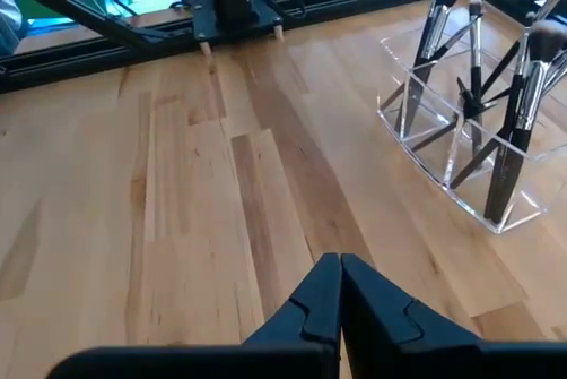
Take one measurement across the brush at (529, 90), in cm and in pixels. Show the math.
Physical size ≈ 13.5 cm
Edge pixels: (485, 216), (553, 22)
Size in the image = √((553 - 485)² + (216 - 22)²) = 206 px
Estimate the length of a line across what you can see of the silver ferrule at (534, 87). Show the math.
Physical size ≈ 4.3 cm
Edge pixels: (523, 128), (541, 62)
Size in the image = √((541 - 523)² + (128 - 62)²) = 68 px
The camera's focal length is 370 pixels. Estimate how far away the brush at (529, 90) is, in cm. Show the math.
Distance from the camera = focal length · physical size / size in the image = 370 · 13.5 / 206 = 24.2 cm
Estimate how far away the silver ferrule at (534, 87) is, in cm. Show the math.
Distance from the camera = focal length · physical size / size in the image = 370 · 4.3 / 68 = 23.4 cm
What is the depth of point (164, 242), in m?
0.300
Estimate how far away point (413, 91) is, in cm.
32.2
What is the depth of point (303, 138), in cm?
37.0
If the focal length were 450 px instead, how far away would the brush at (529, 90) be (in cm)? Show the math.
Distance from the camera = focal length · physical size / size in the image = 450 · 13.5 / 206 = 29.5 cm
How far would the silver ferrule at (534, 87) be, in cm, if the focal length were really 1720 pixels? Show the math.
Distance from the camera = focal length · physical size / size in the image = 1720 · 4.3 / 68 = 108.8 cm
